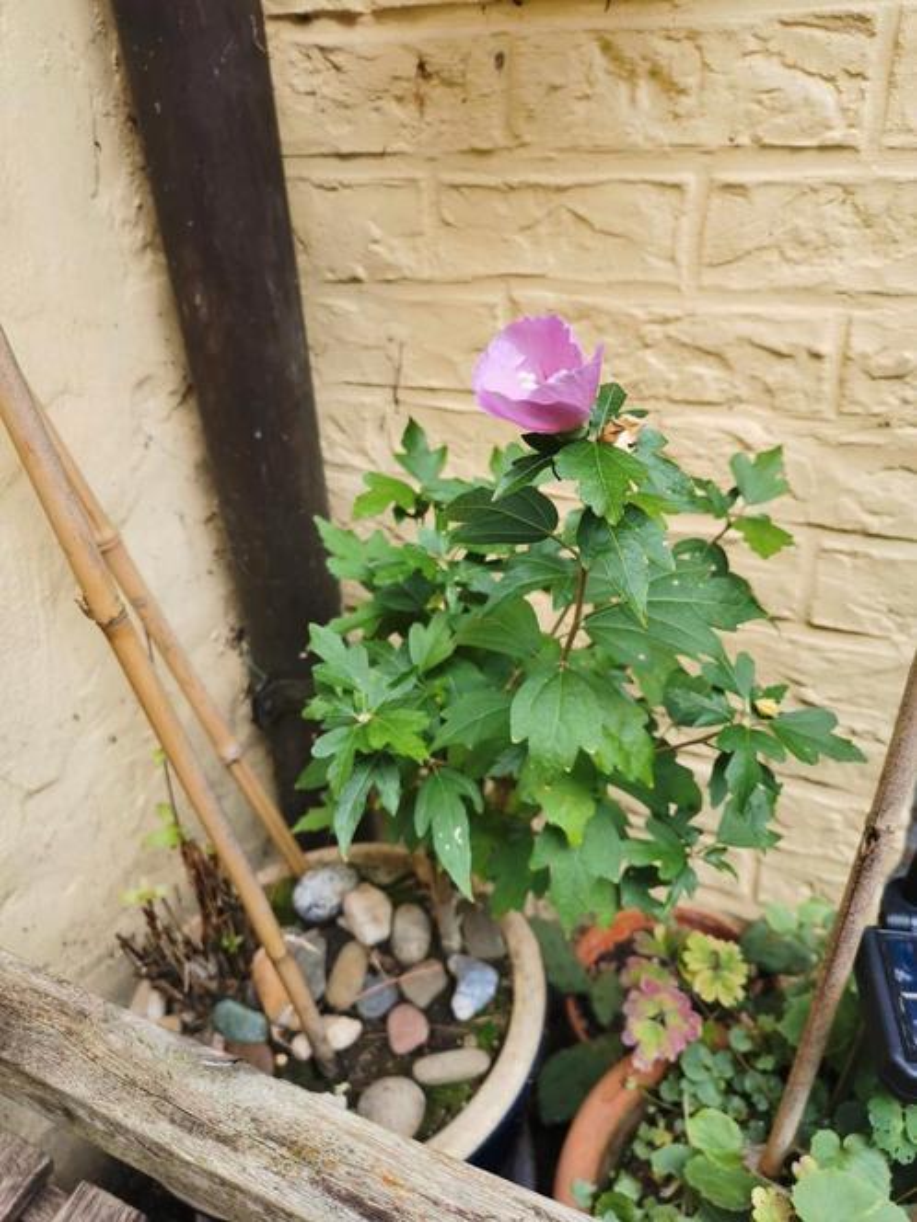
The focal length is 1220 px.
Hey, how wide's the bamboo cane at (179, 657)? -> It measures about 1.4 cm.
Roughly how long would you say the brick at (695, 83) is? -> Maybe 21.0 cm.
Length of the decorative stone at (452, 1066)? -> About 4.9 cm.
